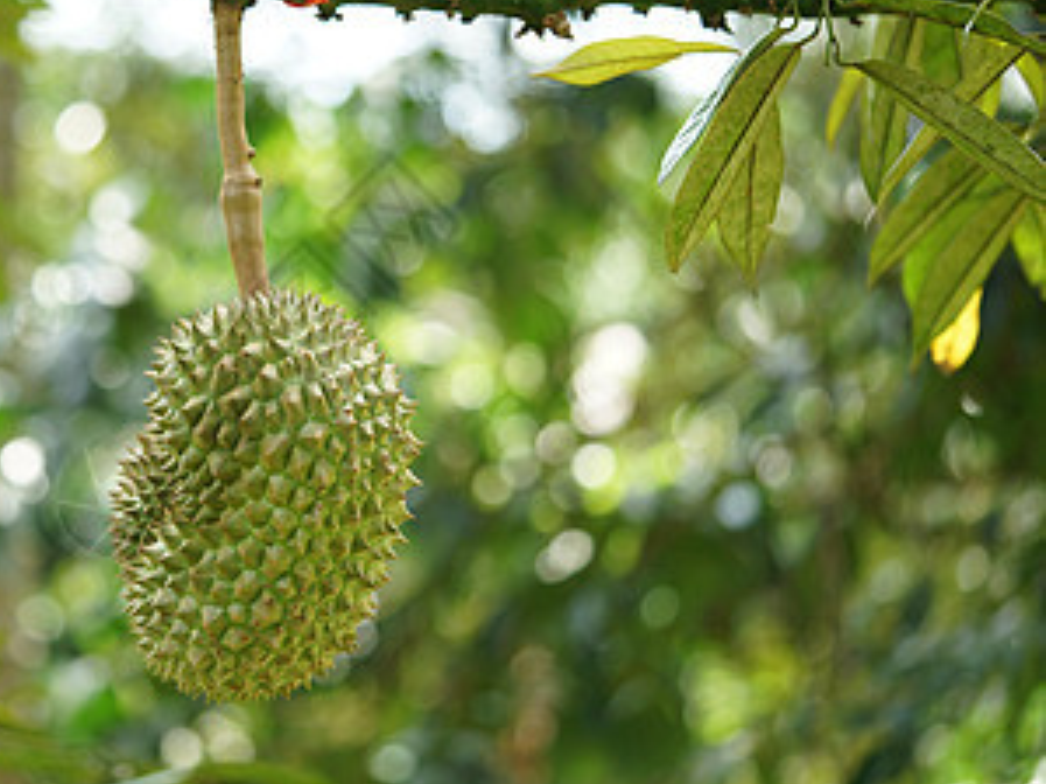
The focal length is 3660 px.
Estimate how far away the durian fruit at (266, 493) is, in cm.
164.4
